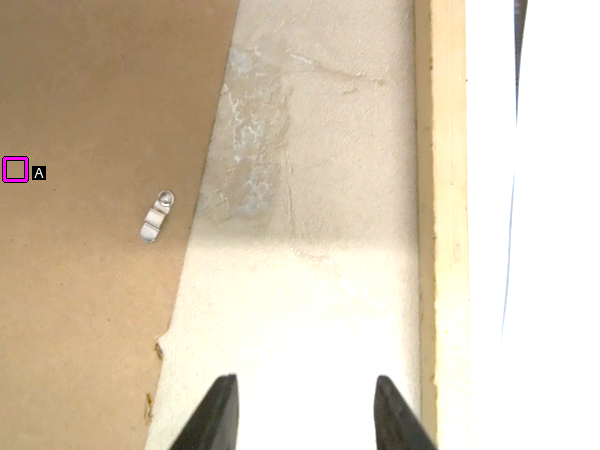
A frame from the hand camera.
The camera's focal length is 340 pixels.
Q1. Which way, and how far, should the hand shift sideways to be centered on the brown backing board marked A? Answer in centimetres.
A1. left by 13.5 cm

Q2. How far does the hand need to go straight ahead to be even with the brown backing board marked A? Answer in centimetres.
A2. 9.3 cm

